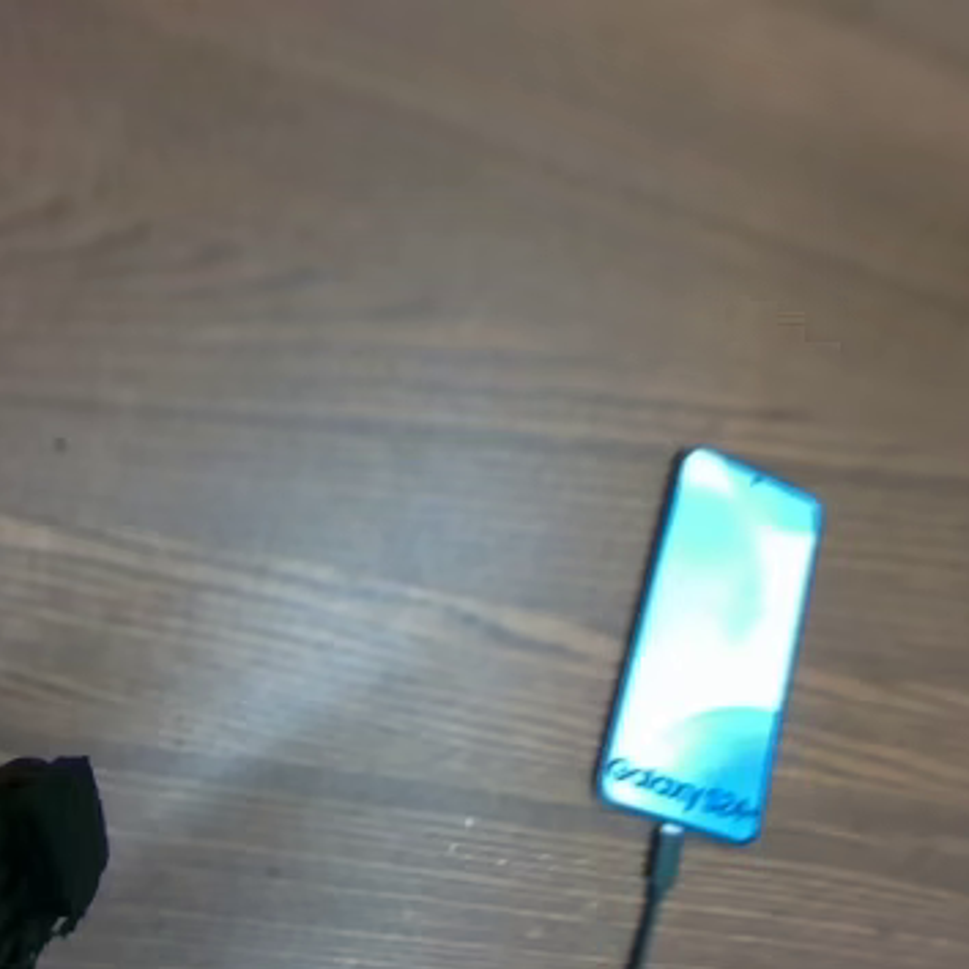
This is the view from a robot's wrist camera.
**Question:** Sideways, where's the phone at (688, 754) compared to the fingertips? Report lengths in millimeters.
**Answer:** About 73 millimeters to the right, I think.

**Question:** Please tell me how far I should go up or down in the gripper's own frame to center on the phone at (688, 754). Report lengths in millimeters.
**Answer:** Go 184 millimeters down.

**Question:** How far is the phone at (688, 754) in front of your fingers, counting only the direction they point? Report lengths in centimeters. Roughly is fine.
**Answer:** 21 centimeters ahead.

